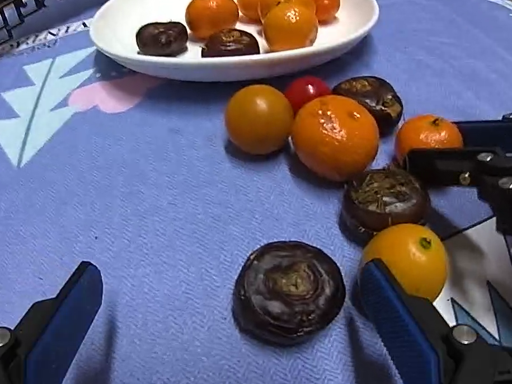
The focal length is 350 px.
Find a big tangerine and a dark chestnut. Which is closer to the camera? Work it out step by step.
Big tangerine: pixel (333, 134), depth ~ 15.4 cm
Dark chestnut: pixel (289, 293), depth ~ 11.3 cm
Compare the depths: 11.3 < 15.4
Closer: dark chestnut
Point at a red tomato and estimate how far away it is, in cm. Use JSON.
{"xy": [305, 88], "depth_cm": 19.0}
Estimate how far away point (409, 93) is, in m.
0.222
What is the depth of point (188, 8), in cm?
25.7
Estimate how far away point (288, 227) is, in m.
0.158
